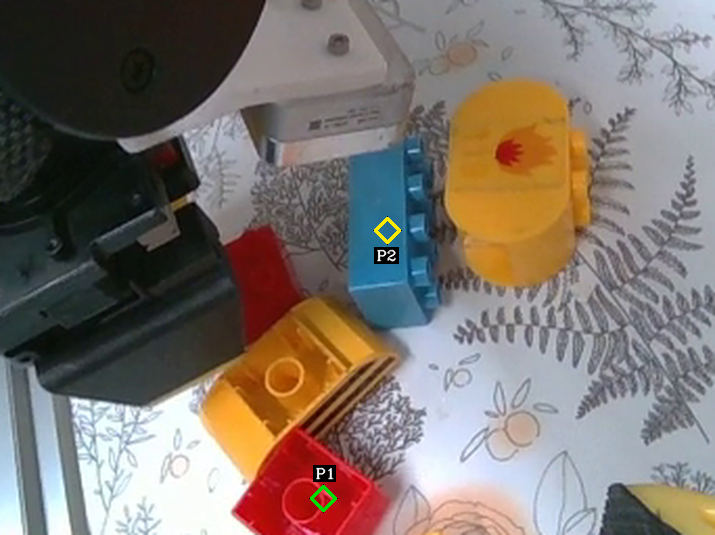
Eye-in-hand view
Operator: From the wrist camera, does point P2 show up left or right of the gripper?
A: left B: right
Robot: B
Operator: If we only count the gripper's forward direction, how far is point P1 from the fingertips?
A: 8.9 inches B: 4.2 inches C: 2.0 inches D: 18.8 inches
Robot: B
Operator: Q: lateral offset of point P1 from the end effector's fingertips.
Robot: 0.4 inches right.
